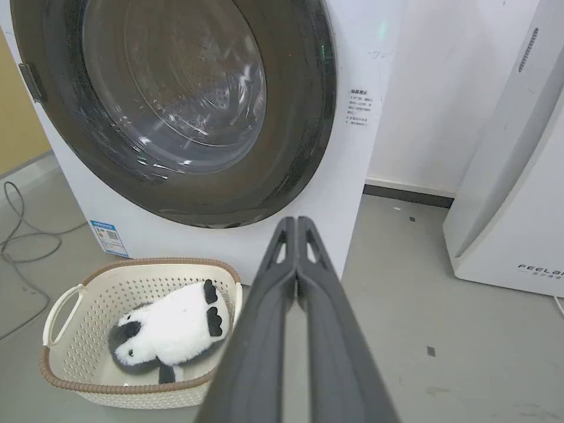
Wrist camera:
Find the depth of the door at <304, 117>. 36.7 cm
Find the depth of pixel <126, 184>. 53.0 cm
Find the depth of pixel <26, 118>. 100.2 cm
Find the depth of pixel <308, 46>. 31.7 cm
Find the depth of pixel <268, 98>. 38.0 cm
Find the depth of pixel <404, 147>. 90.0 cm
